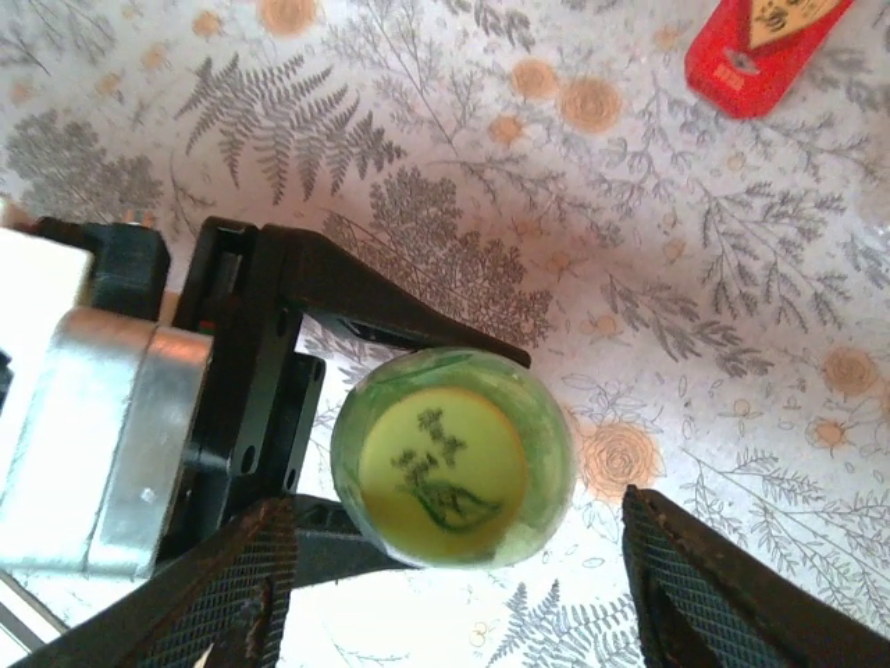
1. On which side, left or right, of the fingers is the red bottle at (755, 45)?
right
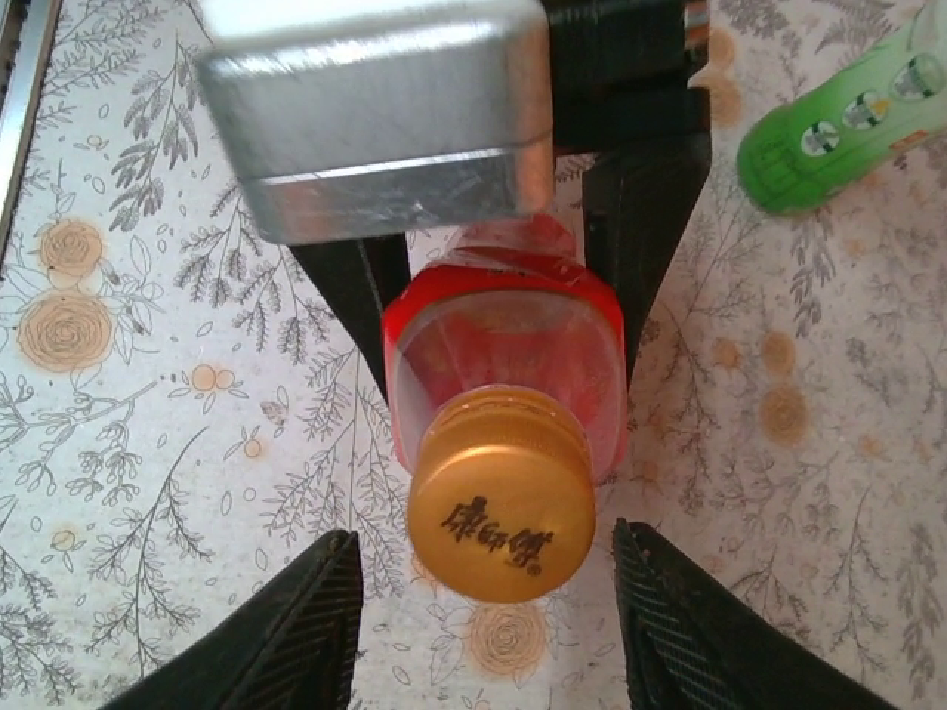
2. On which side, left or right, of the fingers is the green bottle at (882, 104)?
right
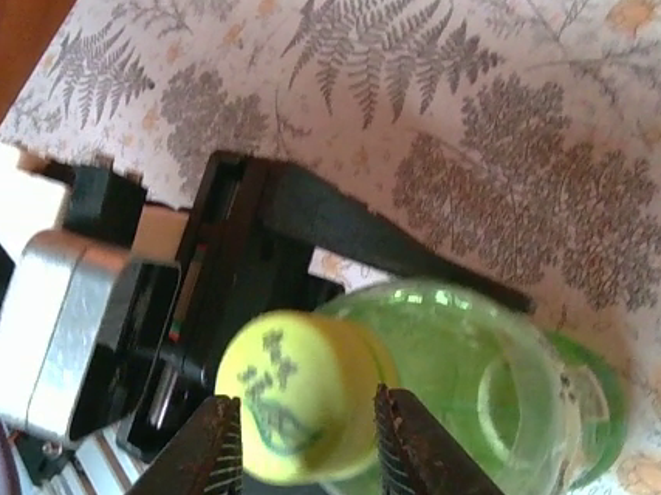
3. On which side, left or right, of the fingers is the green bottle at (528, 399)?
right
